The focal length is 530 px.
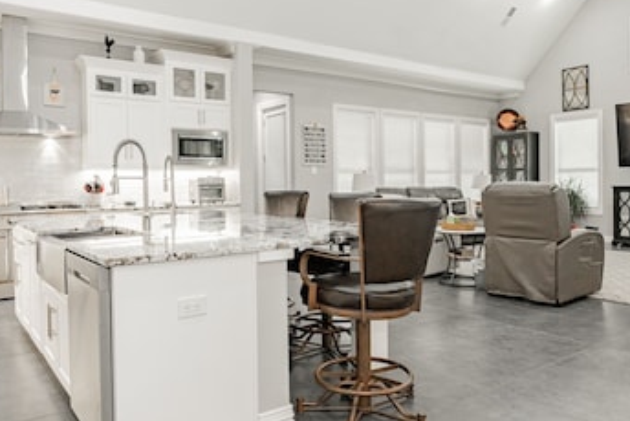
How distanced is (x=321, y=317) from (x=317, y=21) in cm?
463

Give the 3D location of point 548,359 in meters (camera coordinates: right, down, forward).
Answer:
(1.49, 0.94, 3.38)

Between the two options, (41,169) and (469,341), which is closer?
(469,341)

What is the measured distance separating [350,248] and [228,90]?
470 cm

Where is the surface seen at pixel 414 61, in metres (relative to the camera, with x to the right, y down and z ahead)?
(1.66, -2.47, 8.61)

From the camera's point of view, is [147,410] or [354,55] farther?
[354,55]

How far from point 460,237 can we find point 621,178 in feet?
15.2

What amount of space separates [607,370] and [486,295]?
6.82 feet

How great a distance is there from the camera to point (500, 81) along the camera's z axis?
9.89m

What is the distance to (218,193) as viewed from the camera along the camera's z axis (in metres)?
6.81

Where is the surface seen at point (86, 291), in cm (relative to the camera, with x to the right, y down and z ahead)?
(-93, 33, 226)

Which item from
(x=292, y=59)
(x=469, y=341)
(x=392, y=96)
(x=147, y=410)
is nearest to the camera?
(x=147, y=410)

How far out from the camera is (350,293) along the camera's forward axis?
2.52 meters

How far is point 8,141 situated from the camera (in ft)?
19.6

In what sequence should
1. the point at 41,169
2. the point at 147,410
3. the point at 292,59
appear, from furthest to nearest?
the point at 292,59
the point at 41,169
the point at 147,410

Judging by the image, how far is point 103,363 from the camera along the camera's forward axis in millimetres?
2107

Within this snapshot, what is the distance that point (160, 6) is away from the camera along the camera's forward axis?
610cm

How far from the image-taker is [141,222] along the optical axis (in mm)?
3653

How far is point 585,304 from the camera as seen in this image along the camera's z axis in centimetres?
476

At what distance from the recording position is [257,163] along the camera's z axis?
8205 mm

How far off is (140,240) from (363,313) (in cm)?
108

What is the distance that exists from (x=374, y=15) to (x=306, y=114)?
1765 millimetres

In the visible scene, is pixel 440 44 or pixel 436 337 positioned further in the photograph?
pixel 440 44
